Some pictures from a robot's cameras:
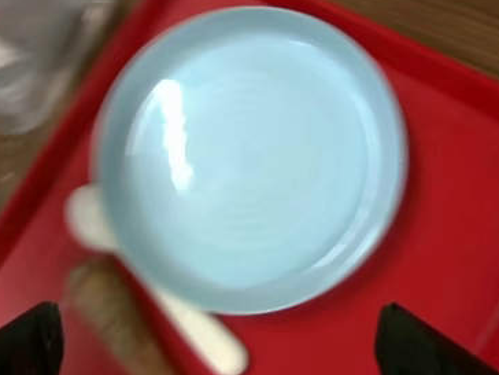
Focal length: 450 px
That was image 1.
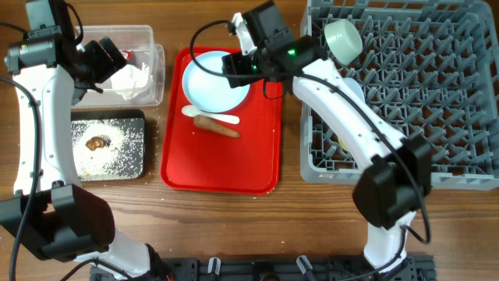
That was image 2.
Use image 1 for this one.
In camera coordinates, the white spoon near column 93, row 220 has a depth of 29.7 cm.
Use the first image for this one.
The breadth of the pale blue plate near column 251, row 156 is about 18.7 cm.
